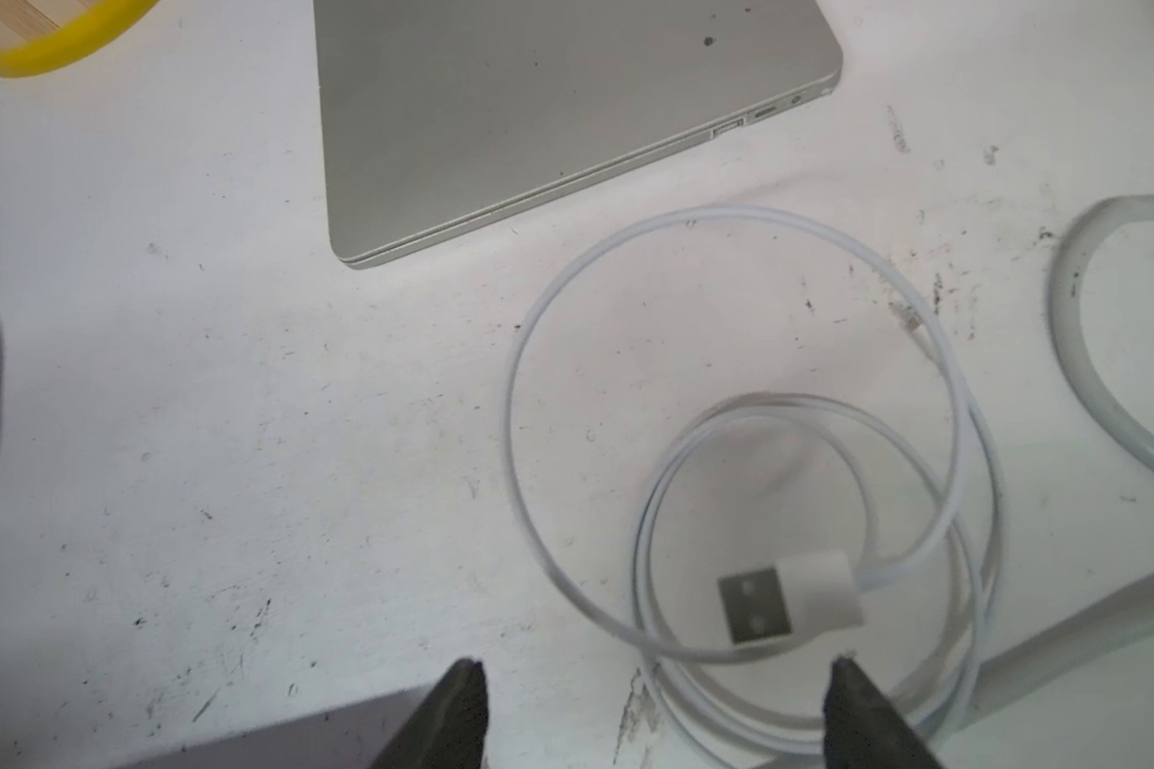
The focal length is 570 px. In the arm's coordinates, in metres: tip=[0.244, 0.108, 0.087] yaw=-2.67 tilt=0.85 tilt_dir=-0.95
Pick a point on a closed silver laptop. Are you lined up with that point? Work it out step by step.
Closed silver laptop: at (554, 40)
Spot straight below the gripper: (693, 653)
Offset right in the image ≈ -0.054 m
Offset up in the image ≈ 0.226 m
Image right, in the arm's axes = (cos(yaw), sin(yaw)) = (cos(-2.67), sin(-2.67)) = (-0.891, -0.454)
Image up, in the arm's axes = (-sin(yaw), cos(yaw)) = (0.454, -0.891)
Move = offset right · image right + offset up · image up = -0.054 · (-0.891, -0.454) + 0.226 · (0.454, -0.891) = (0.151, -0.177) m
Target = tip + move = (0.244, 0.108) + (0.151, -0.177) = (0.395, -0.069) m
Distance to move = √(0.151² + (-0.177)²) = 0.233 m
Lined up (within 0.02 m)? 0.233 ≥ 0.02, so no
